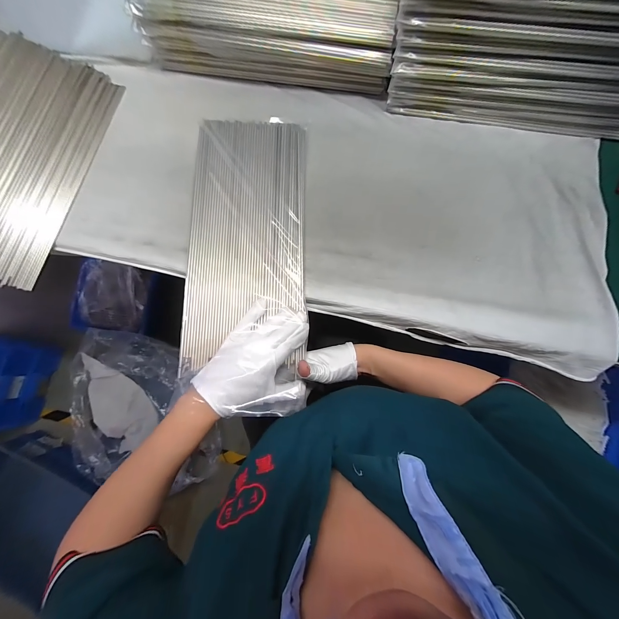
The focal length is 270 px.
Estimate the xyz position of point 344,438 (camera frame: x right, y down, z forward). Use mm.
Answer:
(34, 128, 270)

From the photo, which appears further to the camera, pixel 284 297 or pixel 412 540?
pixel 284 297

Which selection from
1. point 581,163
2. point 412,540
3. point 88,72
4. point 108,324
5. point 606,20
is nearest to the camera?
point 412,540

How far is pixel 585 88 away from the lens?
38.5cm

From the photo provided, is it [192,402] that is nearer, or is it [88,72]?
[192,402]

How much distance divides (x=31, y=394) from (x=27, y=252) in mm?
916

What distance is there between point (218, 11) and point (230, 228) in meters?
0.310

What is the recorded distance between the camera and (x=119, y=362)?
0.926 m

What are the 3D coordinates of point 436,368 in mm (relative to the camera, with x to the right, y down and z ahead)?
(167, 78, 360)

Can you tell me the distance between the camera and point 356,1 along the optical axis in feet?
1.290

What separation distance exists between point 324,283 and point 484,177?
0.304 metres

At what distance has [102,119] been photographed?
0.468 m

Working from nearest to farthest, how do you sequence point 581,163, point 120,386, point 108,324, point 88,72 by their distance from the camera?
1. point 581,163
2. point 88,72
3. point 120,386
4. point 108,324

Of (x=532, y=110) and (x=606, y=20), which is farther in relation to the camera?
(x=532, y=110)

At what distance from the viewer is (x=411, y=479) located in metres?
0.192

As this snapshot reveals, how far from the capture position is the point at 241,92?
48.1cm

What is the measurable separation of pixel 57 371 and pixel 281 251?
125.8 cm

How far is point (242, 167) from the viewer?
1.396 feet

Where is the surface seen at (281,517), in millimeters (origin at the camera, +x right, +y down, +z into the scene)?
(-22, 167, 219)

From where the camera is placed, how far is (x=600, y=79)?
0.372 metres

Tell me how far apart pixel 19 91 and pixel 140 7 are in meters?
0.251

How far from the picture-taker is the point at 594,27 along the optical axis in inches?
12.88

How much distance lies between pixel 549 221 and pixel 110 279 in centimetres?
127.1
